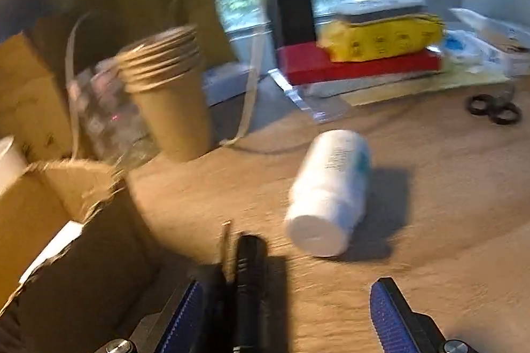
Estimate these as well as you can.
Planning a pinch grasp on the white bottle at (x=328, y=192): how wide is it? In cm, please. Just the number.
4.2

distance camera the box at (x=76, y=300)
In cm, please. Just the number.
13.4

Roughly how far is the box at (x=76, y=300) from the white bottle at (x=328, y=192) in the actual scene? In cm, please. Just the number.
14.2

